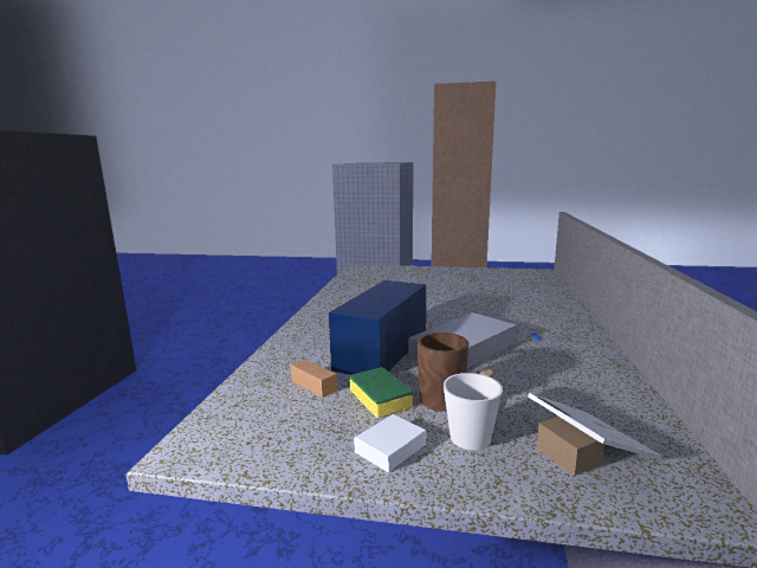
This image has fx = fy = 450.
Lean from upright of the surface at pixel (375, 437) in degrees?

90

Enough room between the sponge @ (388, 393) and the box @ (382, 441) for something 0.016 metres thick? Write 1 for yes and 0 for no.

1

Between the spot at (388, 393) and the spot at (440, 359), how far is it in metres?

0.103

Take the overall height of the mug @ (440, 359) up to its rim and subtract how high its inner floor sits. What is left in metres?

0.104

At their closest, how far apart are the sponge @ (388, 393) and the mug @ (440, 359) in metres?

0.017

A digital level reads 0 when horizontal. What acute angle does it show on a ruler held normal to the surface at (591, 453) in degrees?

0

